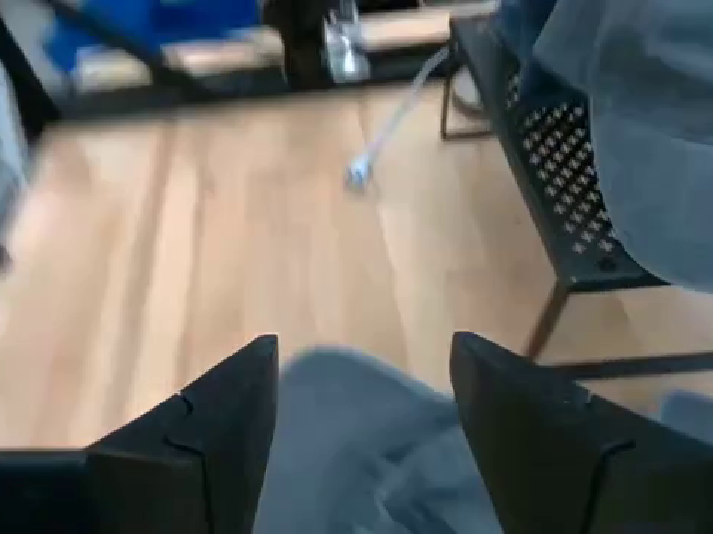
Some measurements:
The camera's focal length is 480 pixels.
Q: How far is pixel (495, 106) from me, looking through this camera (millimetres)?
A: I'd estimate 383 millimetres.
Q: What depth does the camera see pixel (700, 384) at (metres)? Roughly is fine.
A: Approximately 0.38 metres.
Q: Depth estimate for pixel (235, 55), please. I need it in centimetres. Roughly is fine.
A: Pixel (235, 55) sits about 69 centimetres away.
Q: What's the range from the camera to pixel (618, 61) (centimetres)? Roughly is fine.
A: Its depth is about 25 centimetres.
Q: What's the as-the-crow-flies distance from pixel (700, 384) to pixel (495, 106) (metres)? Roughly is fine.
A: Around 0.26 metres.
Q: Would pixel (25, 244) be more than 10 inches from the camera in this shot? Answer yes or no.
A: yes
